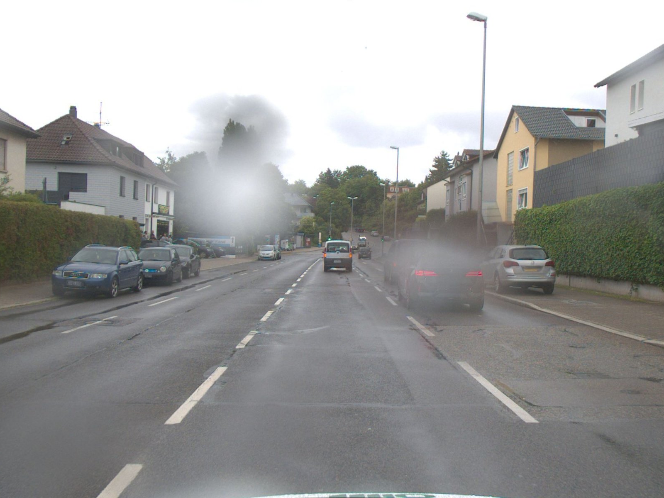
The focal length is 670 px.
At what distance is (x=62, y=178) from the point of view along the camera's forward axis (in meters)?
48.5

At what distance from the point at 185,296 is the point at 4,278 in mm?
5412

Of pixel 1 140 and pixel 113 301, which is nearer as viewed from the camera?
pixel 113 301

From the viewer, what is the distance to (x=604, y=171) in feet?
75.6

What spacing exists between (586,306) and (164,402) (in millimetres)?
12926

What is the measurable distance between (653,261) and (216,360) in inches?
533

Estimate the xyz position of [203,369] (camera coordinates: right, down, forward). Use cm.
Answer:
(-160, 143, 844)

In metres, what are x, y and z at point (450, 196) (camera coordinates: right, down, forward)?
(13.75, -5.76, 77.07)

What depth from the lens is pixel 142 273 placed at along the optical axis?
2290 centimetres

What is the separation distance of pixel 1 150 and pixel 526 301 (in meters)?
26.5

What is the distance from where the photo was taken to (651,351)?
9949 millimetres

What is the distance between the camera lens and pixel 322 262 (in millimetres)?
40889

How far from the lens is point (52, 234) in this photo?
77.9 ft

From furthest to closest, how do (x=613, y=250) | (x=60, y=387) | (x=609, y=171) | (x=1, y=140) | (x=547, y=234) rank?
(x=1, y=140) > (x=547, y=234) > (x=609, y=171) > (x=613, y=250) > (x=60, y=387)

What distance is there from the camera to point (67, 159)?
48.4 metres

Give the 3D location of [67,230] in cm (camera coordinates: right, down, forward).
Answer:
(-981, -65, 2511)

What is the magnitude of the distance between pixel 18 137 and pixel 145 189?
22.9 m

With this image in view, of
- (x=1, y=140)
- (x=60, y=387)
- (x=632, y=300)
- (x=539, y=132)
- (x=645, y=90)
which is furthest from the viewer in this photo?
(x=539, y=132)

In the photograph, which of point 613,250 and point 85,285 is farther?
point 613,250

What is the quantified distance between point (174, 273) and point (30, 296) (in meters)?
7.41

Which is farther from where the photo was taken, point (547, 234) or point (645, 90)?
point (645, 90)

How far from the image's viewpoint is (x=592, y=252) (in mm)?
22005

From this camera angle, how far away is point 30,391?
23.2 feet
